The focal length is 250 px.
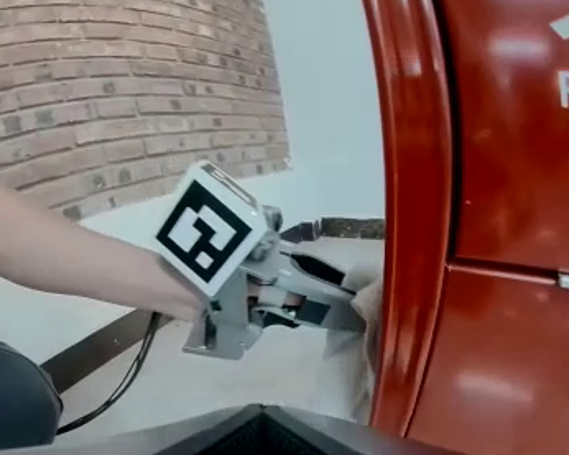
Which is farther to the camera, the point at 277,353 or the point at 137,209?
the point at 137,209

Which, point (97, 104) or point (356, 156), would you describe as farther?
point (356, 156)

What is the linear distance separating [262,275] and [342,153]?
3.378 feet

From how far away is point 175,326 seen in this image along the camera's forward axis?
0.61 meters

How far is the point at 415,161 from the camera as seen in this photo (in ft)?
0.28

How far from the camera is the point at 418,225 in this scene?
0.09 meters

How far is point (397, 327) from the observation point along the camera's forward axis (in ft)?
0.34

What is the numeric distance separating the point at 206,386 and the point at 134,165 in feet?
1.97

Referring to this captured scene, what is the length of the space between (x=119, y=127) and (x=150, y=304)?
0.62m

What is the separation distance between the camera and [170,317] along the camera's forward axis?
0.63 meters

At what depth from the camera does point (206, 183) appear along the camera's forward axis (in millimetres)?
154

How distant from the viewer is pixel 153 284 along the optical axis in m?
0.18

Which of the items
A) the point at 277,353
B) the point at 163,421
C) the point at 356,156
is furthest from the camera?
the point at 356,156

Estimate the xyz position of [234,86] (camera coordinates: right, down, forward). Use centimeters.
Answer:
(-18.5, -55.9, 93.8)

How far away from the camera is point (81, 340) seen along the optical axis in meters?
0.43

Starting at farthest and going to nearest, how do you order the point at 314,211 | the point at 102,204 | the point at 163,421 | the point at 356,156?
the point at 314,211 → the point at 356,156 → the point at 102,204 → the point at 163,421

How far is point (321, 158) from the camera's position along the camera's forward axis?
115.2cm

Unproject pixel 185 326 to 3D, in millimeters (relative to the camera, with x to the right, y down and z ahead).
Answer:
(-273, 262, 607)

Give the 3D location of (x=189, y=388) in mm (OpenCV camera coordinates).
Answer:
(-186, 310, 397)

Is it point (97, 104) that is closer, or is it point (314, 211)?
point (97, 104)

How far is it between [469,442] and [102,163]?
795 mm

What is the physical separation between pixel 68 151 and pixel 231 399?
67.2 centimetres

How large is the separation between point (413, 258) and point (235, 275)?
10.9 cm
